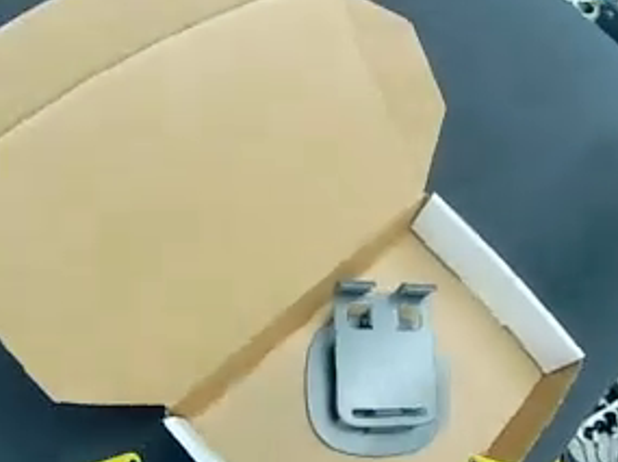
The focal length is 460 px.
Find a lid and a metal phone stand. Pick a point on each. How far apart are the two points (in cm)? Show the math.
Lid: at (198, 161), depth ~ 18.5 cm
Metal phone stand: at (384, 380), depth ~ 23.7 cm
Gap in the image plane ~ 13.4 cm
Depth gap = 23.7 - 18.5 = 5.2 cm
Distance = sqrt(gap in the image plane**2 + depth gap**2) = sqrt(13.4**2 + 5.2**2) = 14.4 cm
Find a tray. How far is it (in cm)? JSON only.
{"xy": [478, 257], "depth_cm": 26.0}
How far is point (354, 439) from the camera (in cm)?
24.3
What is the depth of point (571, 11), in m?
0.468
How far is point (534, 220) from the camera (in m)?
0.316
